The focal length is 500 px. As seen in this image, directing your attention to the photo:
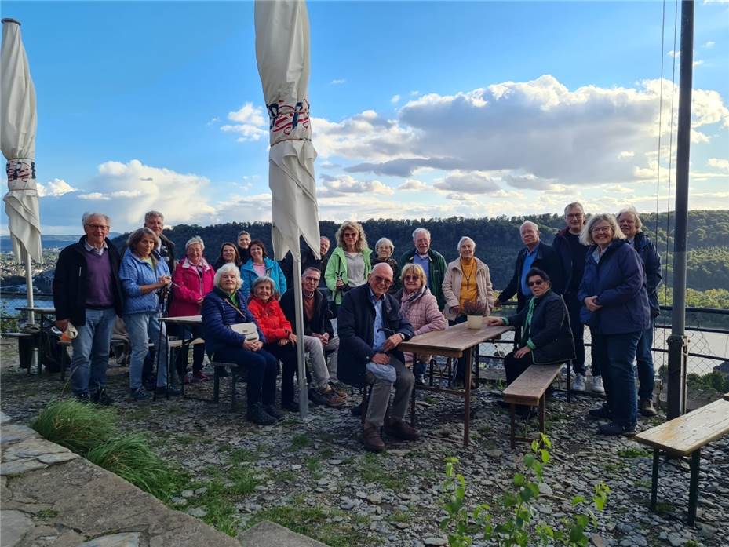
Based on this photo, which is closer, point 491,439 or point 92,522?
point 92,522

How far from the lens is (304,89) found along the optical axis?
163 inches

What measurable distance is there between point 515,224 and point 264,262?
19.6ft

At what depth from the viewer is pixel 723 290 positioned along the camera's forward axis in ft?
23.2

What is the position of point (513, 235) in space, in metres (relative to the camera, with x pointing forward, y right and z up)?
(8.40, 2.53, 0.64)

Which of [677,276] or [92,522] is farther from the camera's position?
[677,276]

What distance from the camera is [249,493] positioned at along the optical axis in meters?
3.08

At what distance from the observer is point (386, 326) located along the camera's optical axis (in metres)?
4.40

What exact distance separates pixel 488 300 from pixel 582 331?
1.06 meters

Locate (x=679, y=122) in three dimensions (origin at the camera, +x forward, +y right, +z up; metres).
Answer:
(3.91, 2.49, 1.19)

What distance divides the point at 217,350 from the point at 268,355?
467 millimetres

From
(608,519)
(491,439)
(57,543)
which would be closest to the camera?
(57,543)

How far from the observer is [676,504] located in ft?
10.1

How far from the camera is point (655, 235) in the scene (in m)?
5.19

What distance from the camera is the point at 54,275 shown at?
446cm

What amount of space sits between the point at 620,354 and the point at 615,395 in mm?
362

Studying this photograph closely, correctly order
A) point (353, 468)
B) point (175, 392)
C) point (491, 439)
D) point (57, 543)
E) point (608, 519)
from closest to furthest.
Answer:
1. point (57, 543)
2. point (608, 519)
3. point (353, 468)
4. point (491, 439)
5. point (175, 392)

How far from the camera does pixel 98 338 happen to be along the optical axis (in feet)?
15.7

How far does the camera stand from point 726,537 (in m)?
2.75

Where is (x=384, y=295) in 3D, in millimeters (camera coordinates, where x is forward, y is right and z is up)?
(4449, 176, -197)

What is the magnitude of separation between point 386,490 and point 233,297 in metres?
2.42

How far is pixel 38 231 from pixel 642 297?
7261 mm

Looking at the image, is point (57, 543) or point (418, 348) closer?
point (57, 543)
